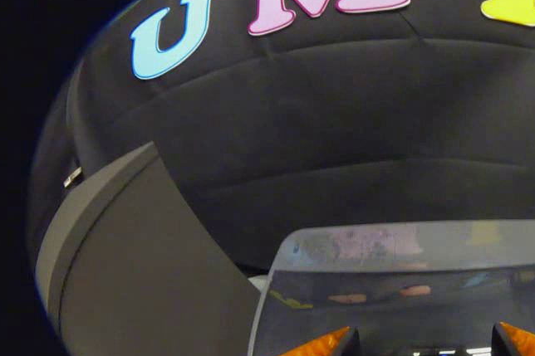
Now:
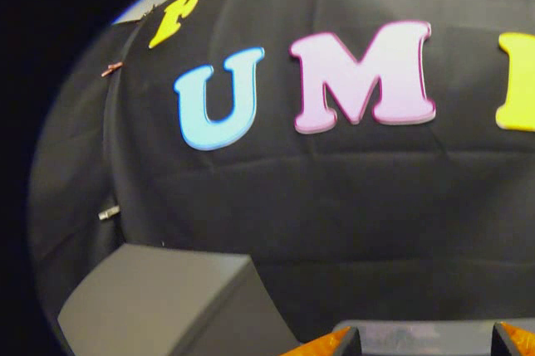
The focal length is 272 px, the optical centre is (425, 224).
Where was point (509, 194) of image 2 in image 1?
[497, 89]
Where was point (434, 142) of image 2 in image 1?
[408, 30]
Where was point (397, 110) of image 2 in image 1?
[365, 0]
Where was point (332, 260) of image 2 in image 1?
[296, 171]
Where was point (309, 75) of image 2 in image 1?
out of view
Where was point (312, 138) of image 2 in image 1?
[268, 39]
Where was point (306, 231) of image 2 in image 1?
[265, 141]
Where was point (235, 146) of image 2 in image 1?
[184, 65]
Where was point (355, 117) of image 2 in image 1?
[316, 11]
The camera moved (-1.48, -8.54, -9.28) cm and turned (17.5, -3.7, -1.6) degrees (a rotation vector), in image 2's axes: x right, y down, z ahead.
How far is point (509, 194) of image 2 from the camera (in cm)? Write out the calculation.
In image 1: (497, 89)
Lens distortion: too large to triangulate
Estimated depth: about 70.9 cm
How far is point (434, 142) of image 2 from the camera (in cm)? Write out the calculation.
In image 1: (408, 30)
Lens distortion: too large to triangulate
Estimated depth: about 63.8 cm
